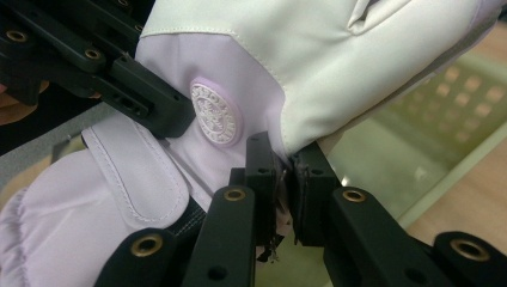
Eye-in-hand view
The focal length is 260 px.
Where would the round embossed badge be in the camera's coordinate system (x right, y down, z forward)? Give x, y, z in centimetres.
Answer: (-1.3, -1.0, 10.3)
Express the location of the glove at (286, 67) relative to the camera as a 3D vector in centimetres, with the axes being x right, y down, z forward.
Answer: (1.2, -2.6, 9.0)
